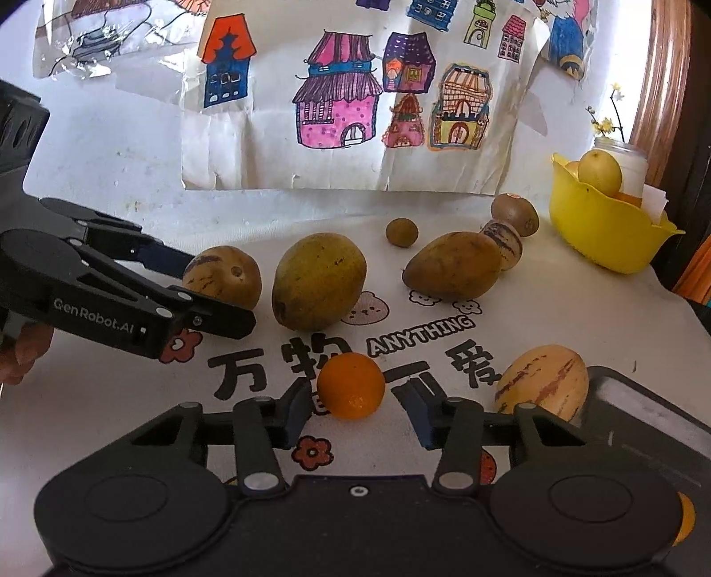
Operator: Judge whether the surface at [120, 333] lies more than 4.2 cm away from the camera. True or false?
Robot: true
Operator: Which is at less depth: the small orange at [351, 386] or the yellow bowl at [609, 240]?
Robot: Pretty sure it's the small orange.
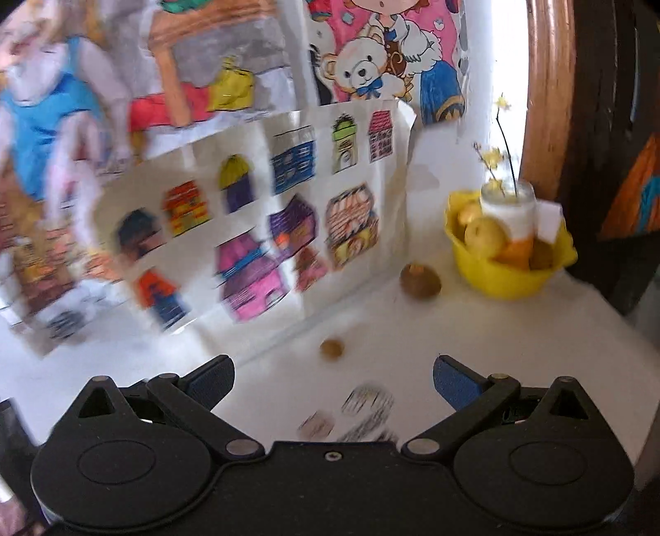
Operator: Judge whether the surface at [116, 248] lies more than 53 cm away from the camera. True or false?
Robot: false
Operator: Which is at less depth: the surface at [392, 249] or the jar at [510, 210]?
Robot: Pretty sure it's the jar at [510, 210].
